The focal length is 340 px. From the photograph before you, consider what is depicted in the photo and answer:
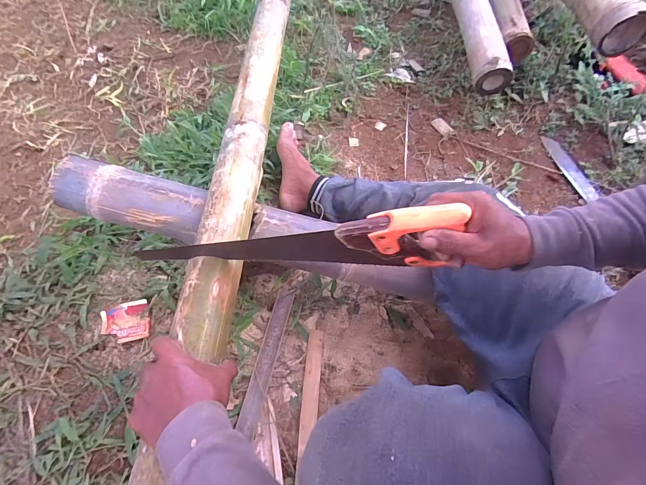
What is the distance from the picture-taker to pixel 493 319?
479 millimetres

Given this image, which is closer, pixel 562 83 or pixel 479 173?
pixel 479 173

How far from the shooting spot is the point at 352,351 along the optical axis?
0.65 meters

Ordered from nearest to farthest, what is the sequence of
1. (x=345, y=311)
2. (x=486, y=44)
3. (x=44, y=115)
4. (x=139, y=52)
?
1. (x=345, y=311)
2. (x=486, y=44)
3. (x=44, y=115)
4. (x=139, y=52)

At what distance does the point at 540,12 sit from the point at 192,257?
132.3cm

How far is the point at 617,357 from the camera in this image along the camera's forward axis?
23.9 cm

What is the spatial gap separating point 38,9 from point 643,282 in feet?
6.34

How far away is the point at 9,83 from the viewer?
1.07 m

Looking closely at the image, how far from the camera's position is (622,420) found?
203 millimetres

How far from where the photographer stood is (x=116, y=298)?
0.68m

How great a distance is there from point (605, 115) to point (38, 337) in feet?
4.81

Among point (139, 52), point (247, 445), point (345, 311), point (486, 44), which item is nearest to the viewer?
point (247, 445)

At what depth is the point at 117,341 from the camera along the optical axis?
643mm

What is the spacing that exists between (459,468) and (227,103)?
0.94 meters

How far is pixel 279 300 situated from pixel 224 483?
0.42 metres

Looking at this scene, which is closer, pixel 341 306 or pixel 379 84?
pixel 341 306

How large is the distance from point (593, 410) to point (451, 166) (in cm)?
75.4

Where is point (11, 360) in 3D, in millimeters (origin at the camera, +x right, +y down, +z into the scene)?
(-572, 216, 614)

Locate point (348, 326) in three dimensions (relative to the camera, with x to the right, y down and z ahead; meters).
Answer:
(0.052, 0.168, 0.674)

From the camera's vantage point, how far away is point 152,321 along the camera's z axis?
0.67m

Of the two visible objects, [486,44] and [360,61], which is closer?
[486,44]

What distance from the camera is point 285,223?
0.56 metres

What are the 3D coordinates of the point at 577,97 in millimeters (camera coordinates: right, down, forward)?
(748, -425, 985)
